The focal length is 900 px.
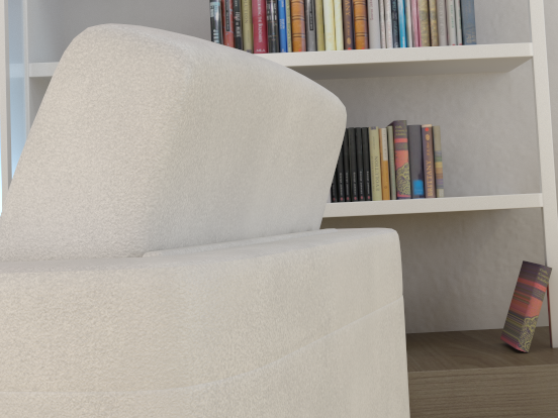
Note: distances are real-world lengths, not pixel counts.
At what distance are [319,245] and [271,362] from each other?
0.22 metres

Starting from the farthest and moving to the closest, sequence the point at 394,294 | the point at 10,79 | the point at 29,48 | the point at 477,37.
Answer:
the point at 477,37, the point at 29,48, the point at 10,79, the point at 394,294

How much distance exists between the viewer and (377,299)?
1349 mm

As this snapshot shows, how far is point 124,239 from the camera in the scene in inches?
38.3

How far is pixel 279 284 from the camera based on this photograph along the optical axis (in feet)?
3.17

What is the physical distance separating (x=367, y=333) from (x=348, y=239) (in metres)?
0.14

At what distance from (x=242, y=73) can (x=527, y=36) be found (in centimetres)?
232

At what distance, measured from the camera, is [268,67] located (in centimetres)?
117

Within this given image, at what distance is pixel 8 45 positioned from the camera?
252cm

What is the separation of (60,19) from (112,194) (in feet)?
7.58

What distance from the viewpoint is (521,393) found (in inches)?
96.5

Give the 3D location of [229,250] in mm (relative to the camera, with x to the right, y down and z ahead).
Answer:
(-52, 44, 965)

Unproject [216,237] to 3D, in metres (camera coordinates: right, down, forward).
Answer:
(-0.08, 0.04, 1.14)

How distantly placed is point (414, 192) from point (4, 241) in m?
1.89

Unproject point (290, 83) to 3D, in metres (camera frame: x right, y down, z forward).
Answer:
(0.02, -0.18, 1.24)

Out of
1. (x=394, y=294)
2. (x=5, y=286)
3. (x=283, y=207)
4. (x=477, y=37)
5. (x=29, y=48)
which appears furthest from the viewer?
(x=477, y=37)

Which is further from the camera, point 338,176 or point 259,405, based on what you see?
point 338,176

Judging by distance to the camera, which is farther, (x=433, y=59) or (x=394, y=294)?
(x=433, y=59)

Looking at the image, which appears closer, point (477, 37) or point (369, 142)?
point (369, 142)

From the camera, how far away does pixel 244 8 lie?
2.79m

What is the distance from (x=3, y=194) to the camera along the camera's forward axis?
2.49m

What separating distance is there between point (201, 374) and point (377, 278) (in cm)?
56

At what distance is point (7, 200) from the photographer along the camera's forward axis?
1.03m
